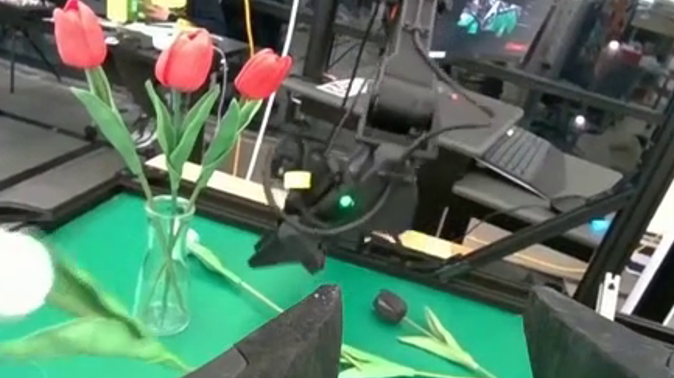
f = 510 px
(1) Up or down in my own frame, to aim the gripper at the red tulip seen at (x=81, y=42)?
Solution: Up
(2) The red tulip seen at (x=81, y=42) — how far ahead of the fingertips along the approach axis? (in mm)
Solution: 283 millimetres
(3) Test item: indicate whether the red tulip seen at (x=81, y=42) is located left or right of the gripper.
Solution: Left
